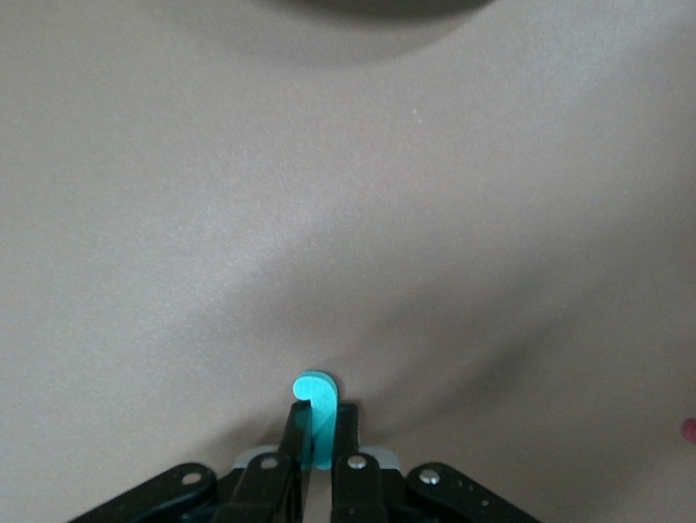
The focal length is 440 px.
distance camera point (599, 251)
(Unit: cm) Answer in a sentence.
Looking through the camera, point (599, 251) is about 17 cm away.
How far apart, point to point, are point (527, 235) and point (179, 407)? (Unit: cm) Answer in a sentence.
From point (527, 235) to point (179, 407) it is 15 cm.
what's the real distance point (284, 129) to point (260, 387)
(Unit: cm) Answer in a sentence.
The distance of point (284, 129) from point (260, 387) is about 10 cm.
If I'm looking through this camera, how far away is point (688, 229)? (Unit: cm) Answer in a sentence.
By my estimate, point (688, 229) is 17 cm from the camera.
